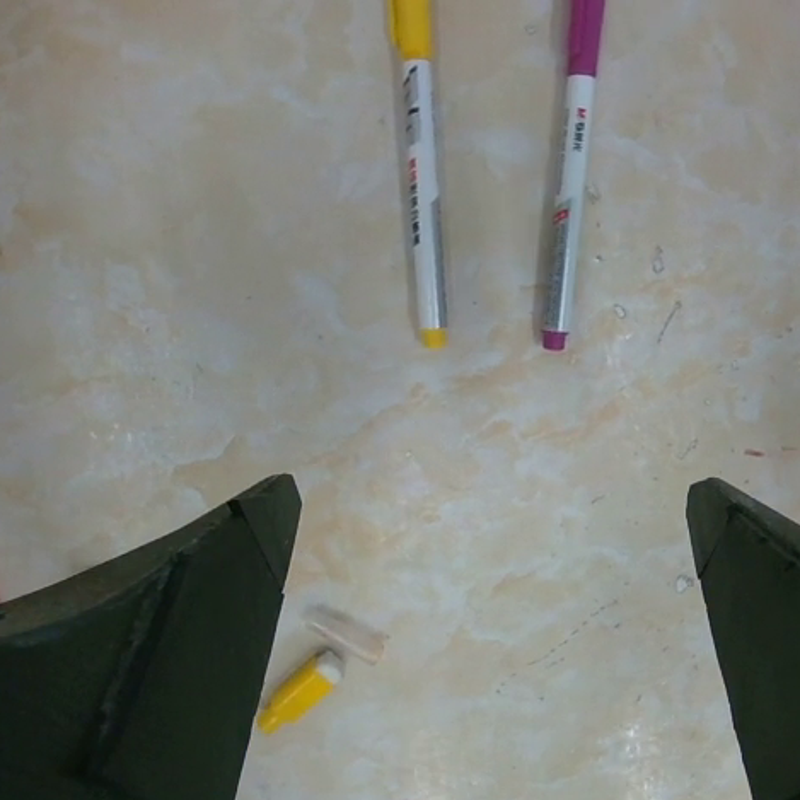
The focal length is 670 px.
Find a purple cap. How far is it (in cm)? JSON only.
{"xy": [591, 33], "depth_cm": 23.4}
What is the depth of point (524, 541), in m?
0.285
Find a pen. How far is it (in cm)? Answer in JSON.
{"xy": [560, 289], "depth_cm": 25.3}
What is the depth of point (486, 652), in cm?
29.4
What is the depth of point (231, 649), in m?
0.112
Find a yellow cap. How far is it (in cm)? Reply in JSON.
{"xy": [318, 678], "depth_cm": 27.0}
